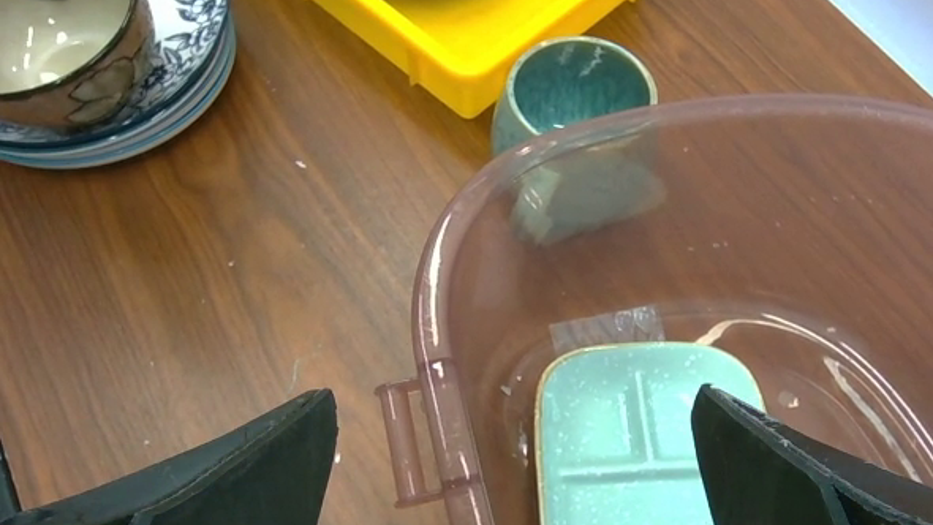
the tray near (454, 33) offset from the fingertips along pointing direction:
42 centimeters.
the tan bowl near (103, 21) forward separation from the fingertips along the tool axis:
30 centimeters.
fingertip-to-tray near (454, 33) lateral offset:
5 centimeters to the left.
